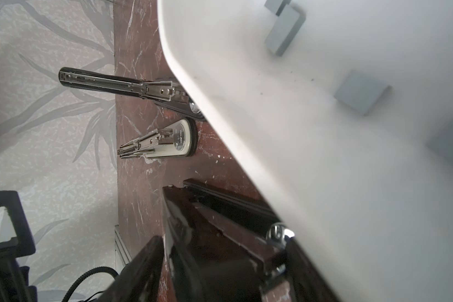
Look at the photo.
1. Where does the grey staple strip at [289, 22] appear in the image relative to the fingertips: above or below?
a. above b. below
a
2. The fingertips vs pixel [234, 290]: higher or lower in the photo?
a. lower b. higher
b
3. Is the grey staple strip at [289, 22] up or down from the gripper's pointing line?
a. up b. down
a
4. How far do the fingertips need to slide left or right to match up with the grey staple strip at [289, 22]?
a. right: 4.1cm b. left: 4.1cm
a
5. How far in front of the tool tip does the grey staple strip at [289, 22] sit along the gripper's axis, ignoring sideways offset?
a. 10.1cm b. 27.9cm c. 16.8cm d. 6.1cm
d
